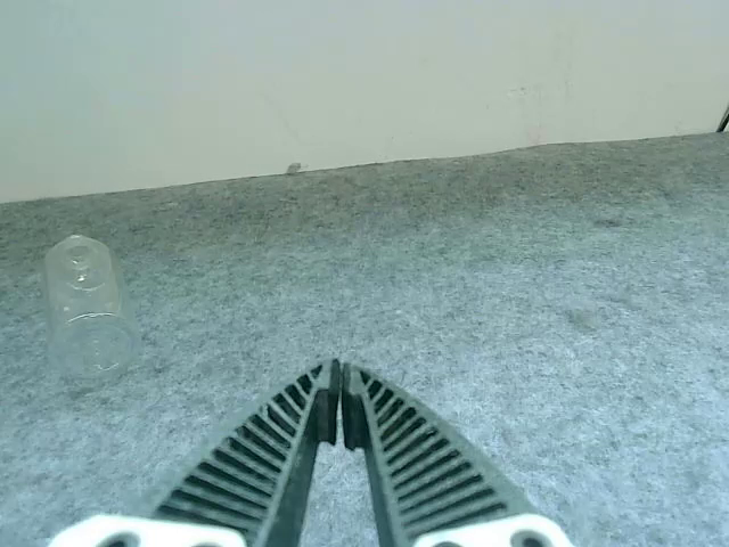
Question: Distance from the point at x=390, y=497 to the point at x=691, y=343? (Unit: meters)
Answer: They're about 0.244 meters apart.

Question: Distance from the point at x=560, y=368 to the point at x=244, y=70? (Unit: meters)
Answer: They're about 0.303 meters apart.

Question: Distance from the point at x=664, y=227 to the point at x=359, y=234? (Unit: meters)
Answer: They're about 0.209 meters apart.

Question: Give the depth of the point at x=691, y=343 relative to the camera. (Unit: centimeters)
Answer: Depth: 26.8 centimeters.

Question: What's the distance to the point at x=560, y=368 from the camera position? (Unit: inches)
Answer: Around 10.1 inches.

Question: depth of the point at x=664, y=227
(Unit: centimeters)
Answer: About 35.1 centimeters from the camera.

